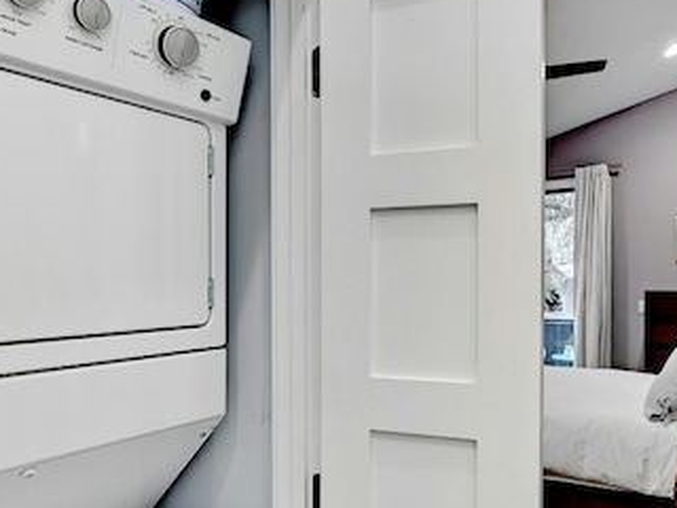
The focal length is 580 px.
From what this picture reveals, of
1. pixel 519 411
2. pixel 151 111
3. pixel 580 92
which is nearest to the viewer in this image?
pixel 519 411

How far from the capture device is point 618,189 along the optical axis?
5.22 m

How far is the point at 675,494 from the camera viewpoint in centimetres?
165

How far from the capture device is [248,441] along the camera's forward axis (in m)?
1.19

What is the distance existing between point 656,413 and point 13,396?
8.50 ft

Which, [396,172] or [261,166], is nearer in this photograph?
[396,172]

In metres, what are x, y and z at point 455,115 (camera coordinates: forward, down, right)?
(0.95, -0.23, 0.20)

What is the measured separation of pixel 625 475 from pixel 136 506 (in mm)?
2080

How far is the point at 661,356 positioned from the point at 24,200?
17.0ft

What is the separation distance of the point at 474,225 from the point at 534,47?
286 mm

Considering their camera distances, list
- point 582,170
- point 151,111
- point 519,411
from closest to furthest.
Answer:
point 519,411, point 151,111, point 582,170

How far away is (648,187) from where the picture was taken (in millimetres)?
5072

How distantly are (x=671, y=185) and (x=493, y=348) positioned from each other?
4.99 m

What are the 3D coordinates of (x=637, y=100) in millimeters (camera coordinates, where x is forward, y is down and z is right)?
(5043, -1385, 2734)

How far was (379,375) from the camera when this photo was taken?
3.24 ft

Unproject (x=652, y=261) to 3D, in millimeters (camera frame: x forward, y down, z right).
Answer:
(4991, 71, 2891)

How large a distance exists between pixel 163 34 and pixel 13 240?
0.42 metres

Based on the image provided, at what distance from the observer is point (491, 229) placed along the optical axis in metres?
0.89

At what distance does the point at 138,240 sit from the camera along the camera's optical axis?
1.02 meters

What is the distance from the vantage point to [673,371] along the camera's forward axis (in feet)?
8.26

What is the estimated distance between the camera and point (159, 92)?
1.04m

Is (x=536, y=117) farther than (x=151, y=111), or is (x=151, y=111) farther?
(x=151, y=111)

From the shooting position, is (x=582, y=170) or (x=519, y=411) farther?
(x=582, y=170)
